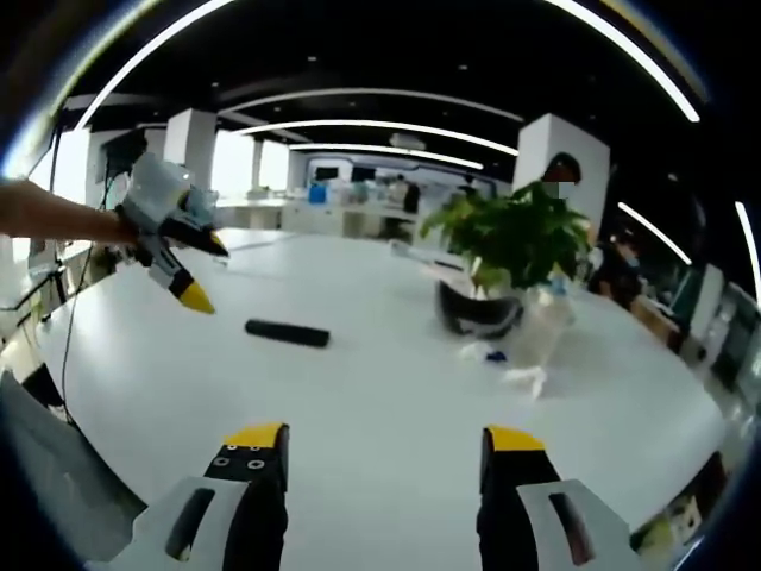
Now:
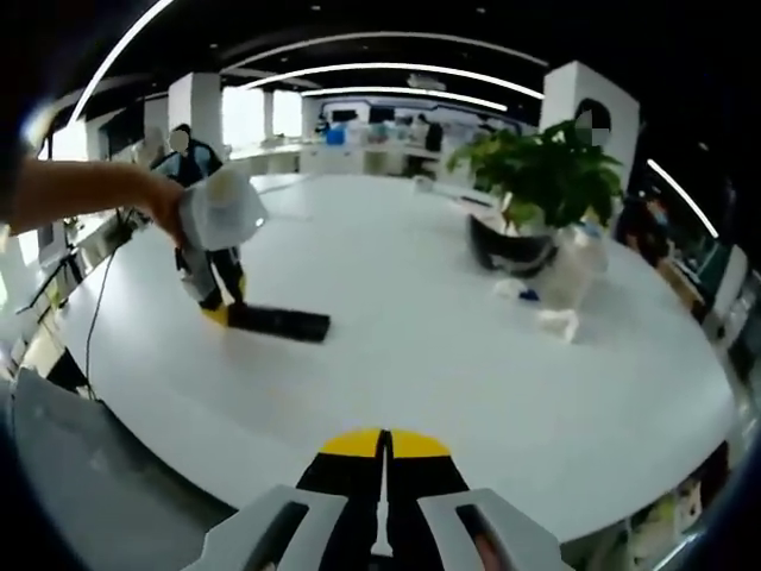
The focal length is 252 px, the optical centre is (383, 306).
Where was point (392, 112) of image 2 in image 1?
[374, 171]
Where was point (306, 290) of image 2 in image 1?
[280, 351]
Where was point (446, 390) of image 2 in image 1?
[412, 450]
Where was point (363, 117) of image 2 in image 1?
[345, 175]
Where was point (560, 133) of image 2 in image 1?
[528, 194]
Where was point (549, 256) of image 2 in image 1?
[517, 316]
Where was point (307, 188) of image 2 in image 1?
[287, 247]
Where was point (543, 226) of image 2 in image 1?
[510, 288]
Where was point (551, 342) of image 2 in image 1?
[518, 399]
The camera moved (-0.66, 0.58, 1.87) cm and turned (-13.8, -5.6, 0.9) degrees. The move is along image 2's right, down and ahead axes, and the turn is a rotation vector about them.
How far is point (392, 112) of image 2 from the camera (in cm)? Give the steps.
In image 1: (374, 171)
Lens distortion: too large to triangulate
Depth by eye ≈ 379.7 cm
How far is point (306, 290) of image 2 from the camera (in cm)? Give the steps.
In image 1: (280, 351)
Lens distortion: small
Without the rotation = (280, 351) rotated by (13.8, 5.6, -0.9) degrees = (309, 291)
Shift in x = 309 − 306 = 3 px, too small to triangulate
Depth by eye ≈ 35.5 cm
